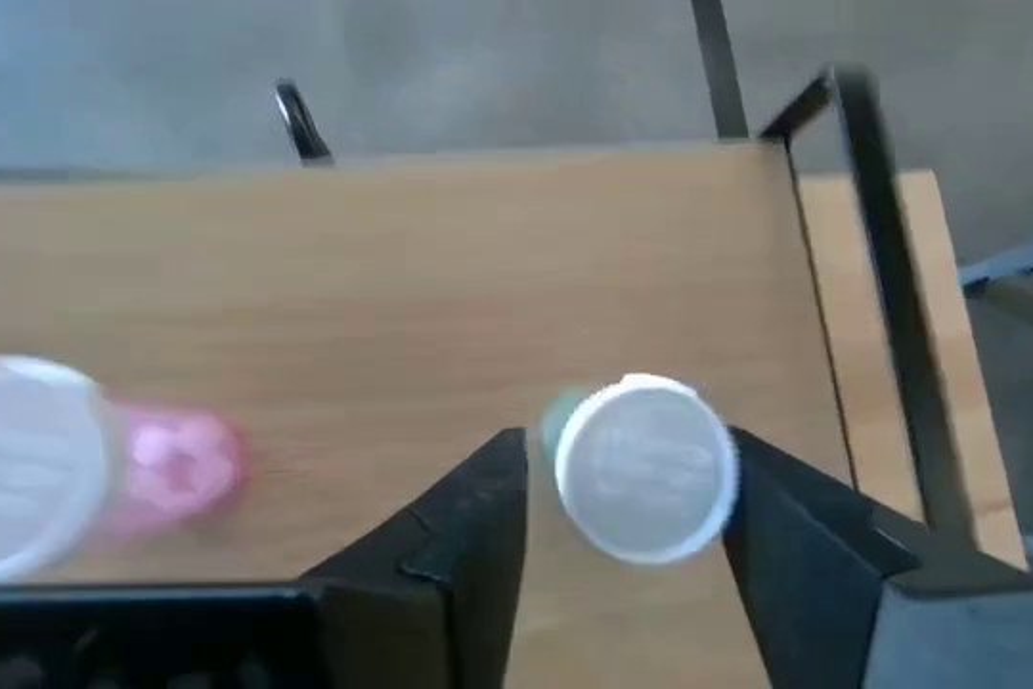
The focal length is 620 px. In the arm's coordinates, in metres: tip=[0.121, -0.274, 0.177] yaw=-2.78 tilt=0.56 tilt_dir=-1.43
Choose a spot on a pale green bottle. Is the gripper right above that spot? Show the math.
Pale green bottle: at (639, 466)
Spot straight below the gripper: (631, 450)
Error right in the picture: about -0.003 m
Error up in the picture: about -0.003 m
Picture right, in the arm's axes = (cos(yaw), sin(yaw)) = (cos(-2.78), sin(-2.78)) = (-0.935, -0.354)
Picture up, in the arm's axes = (-sin(yaw), cos(yaw)) = (0.354, -0.935)
Move = error right * picture right + error up * picture up = -0.003 * (-0.935, -0.354) + (-0.003) * (0.354, -0.935) = (0.002, 0.004) m
New position = tip + move = (0.121, -0.274) + (0.002, 0.004) = (0.123, -0.270) m
Distance to move = sqrt(0.002^2 + 0.004^2) = 0.004 m
Lined up (within 0.02 m)? 0.004 < 0.02, so yes
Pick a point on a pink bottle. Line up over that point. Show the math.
Pink bottle: at (43, 477)
Spot straight below the gripper: (631, 450)
Error right in the picture: about -0.080 m
Error up in the picture: about -0.005 m
Picture right, in the arm's axes = (cos(yaw), sin(yaw)) = (cos(-2.78), sin(-2.78)) = (-0.935, -0.354)
Picture up, in the arm's axes = (-sin(yaw), cos(yaw)) = (0.354, -0.935)
Move = error right * picture right + error up * picture up = -0.080 * (-0.935, -0.354) + (-0.005) * (0.354, -0.935) = (0.073, 0.033) m
New position = tip + move = (0.121, -0.274) + (0.073, 0.033) = (0.194, -0.241) m
Distance to move = sqrt(0.073^2 + 0.033^2) = 0.080 m
Already lined up (within 0.02 m)? 0.080 >= 0.02, so no
